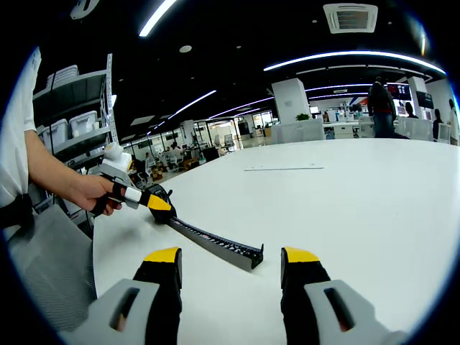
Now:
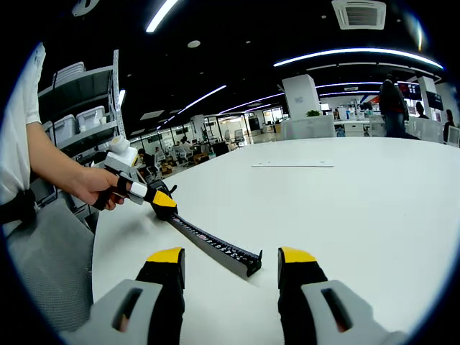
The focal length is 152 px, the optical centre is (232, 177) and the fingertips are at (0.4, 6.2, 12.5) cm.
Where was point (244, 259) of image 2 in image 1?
[247, 253]
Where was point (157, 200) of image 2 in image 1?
[152, 205]
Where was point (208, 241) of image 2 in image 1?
[211, 240]
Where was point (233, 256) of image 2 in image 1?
[237, 251]
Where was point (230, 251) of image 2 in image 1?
[233, 247]
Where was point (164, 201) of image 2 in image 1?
[159, 205]
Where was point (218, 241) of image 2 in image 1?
[221, 240]
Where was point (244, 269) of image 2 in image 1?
[249, 262]
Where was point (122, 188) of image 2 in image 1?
[117, 194]
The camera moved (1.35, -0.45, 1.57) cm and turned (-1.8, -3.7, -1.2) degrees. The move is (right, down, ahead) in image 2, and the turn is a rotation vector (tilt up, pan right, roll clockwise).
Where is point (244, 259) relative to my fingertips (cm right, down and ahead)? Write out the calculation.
Same point in image 1: (247, 253)
Lens distortion: significant, but it mostly cancels in the depth
Corrected for the turn = (247, 253) rotated by (1.8, 3.7, 1.2) degrees = (255, 248)
Disparity in x = 255 - 244 = 11 px
Pixels from centre = 255 - 232 = 23 px
Depth = (focal length * move right - pixels from centre * move ahead) / disparity = (152 * 1.35 - 23 * 1.57) / 11 = (205.2 - 36.11) / 11 = 169.09 / 11 = 15.4 cm
Right of the camera ≈ 1.3 cm
Down from the camera ≈ 9.2 cm
From the fingertips = (right, down, depth) - fingertips = (1.3, 9.2, 15.4) - (0.4, 6.2, 12.5) = (0.9, 3.0, 2.9) cm
Would the fingertips close on that exact spot? no
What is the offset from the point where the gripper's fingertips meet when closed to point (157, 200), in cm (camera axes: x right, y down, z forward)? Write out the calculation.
Same point in image 1: (152, 205)
Lens distortion: too large to triangulate
Depth ≈ 27.6 cm
Right of the camera ≈ -15.0 cm
Down from the camera ≈ 4.6 cm
From the fingertips = (right, down, depth) - fingertips = (-15.0, 4.6, 27.6) - (0.4, 6.2, 12.5) = (-15.4, -1.6, 15.1) cm
Would the fingertips close on that exact spot? no
